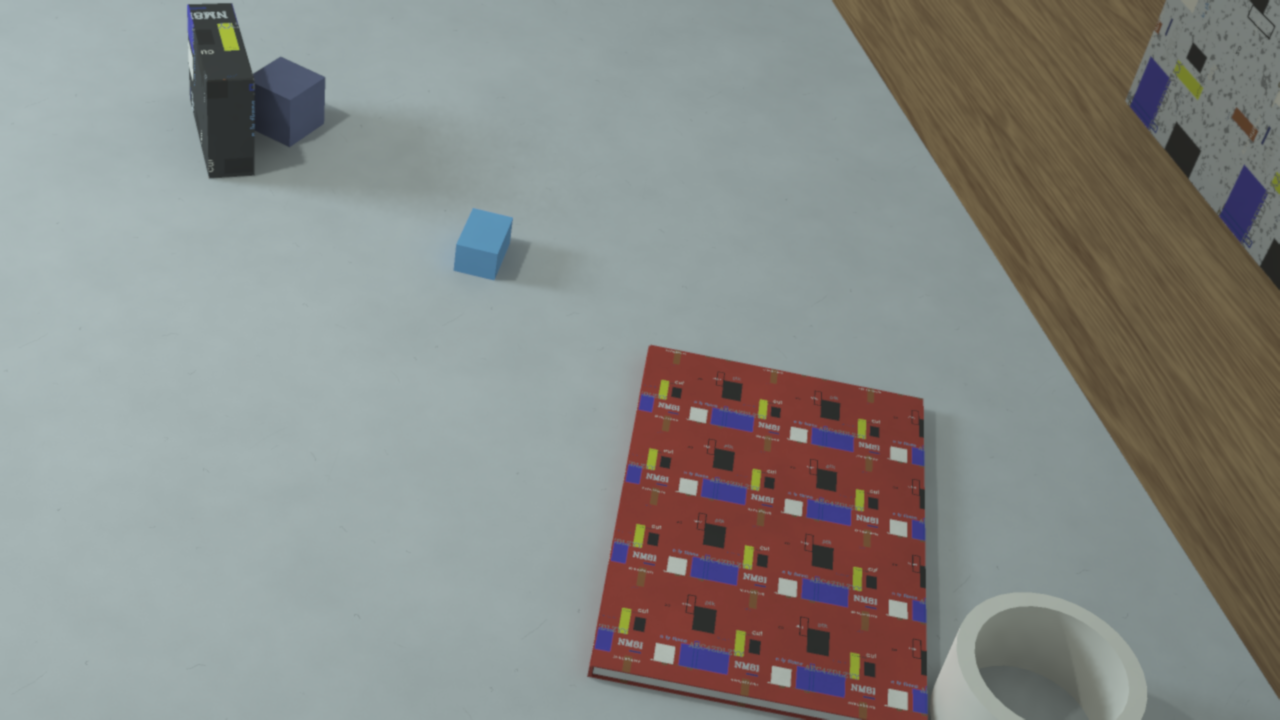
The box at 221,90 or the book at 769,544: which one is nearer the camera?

book

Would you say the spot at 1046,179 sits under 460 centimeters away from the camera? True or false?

true

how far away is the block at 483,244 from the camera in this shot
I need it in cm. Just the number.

101.9

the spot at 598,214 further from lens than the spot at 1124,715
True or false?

true

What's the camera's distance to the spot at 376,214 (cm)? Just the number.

105.9

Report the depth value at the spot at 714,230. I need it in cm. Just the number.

110.2

